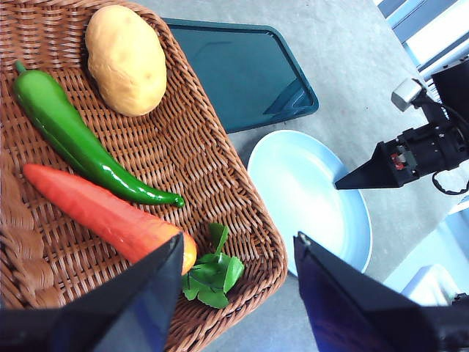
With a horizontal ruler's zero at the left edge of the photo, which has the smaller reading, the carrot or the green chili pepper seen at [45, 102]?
the green chili pepper
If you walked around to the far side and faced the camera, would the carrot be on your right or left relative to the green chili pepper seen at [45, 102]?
left
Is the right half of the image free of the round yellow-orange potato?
yes
